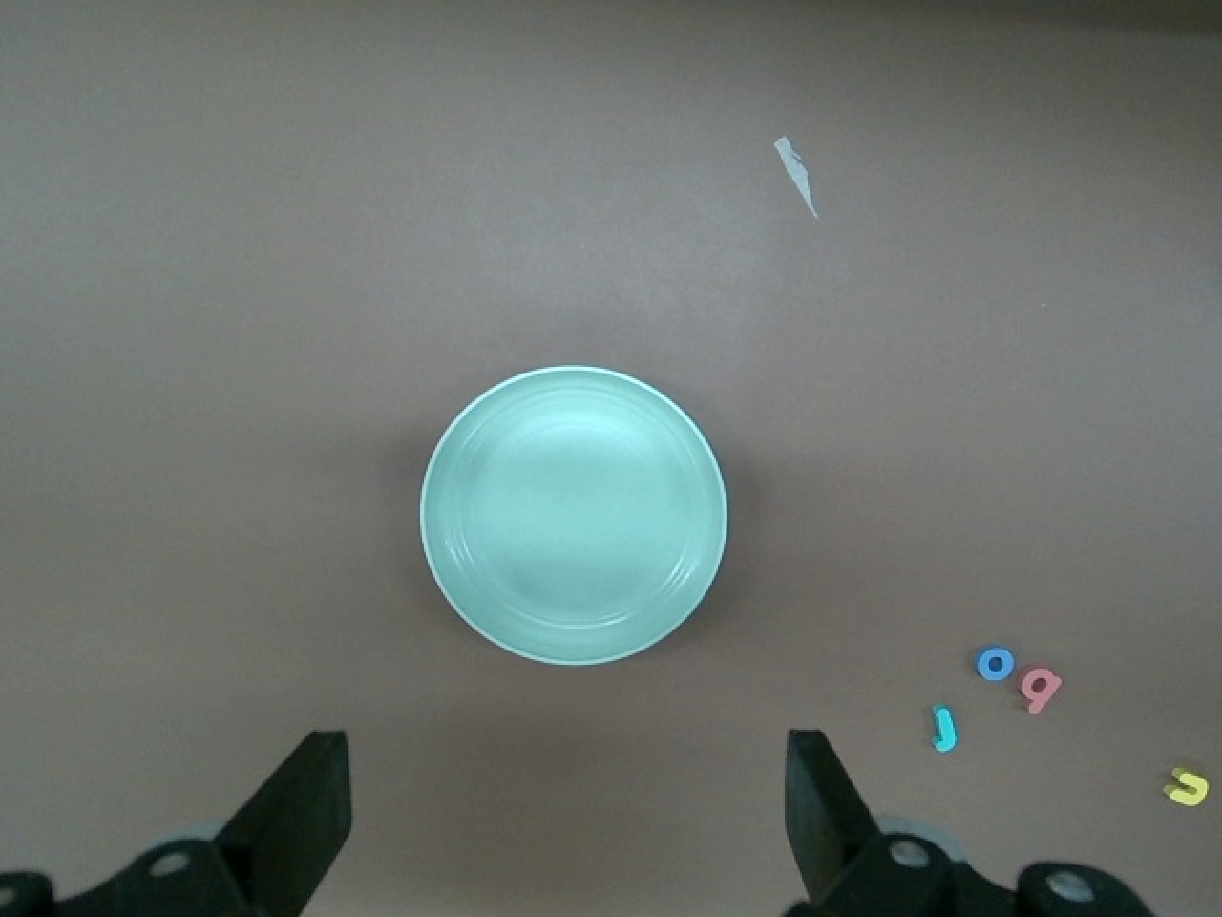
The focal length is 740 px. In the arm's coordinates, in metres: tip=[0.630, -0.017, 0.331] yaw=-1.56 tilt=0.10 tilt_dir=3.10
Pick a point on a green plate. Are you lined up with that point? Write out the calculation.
Green plate: at (573, 516)
Going straight down, the gripper lands at: (603, 465)
Error right in the image ≈ -0.021 m
Error up in the image ≈ -0.034 m
Image right, in the arm's axes = (cos(yaw), sin(yaw)) = (cos(-1.56), sin(-1.56)) = (0.011, -1.000)
Image up, in the arm's axes = (-sin(yaw), cos(yaw)) = (1.000, 0.011)
Move = error right * image right + error up * image up = -0.021 * (0.011, -1.000) + (-0.034) * (1.000, 0.011) = (-0.034, 0.021) m
Target = tip + move = (0.630, -0.017) + (-0.034, 0.021) = (0.596, 0.004) m
Distance to move = sqrt((-0.034)^2 + 0.021^2) = 0.040 m
Lined up (within 0.02 m)? 0.040 >= 0.02, so no
